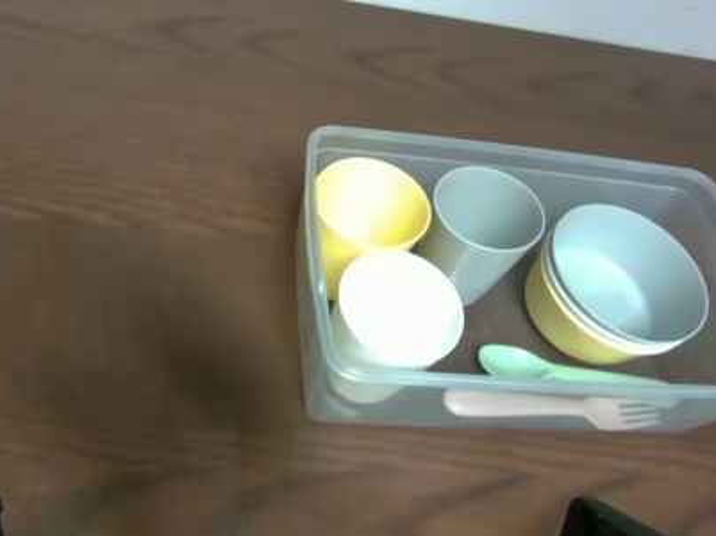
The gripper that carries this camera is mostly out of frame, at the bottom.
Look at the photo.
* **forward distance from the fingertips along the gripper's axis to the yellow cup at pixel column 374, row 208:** 13.1 inches
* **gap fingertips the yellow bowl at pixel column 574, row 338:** 15.1 inches
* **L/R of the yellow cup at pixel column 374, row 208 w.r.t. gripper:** right
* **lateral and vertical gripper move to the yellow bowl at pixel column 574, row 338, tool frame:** right 8.4 inches, then down 4.6 inches
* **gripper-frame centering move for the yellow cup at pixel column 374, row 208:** right 2.7 inches, then down 1.3 inches
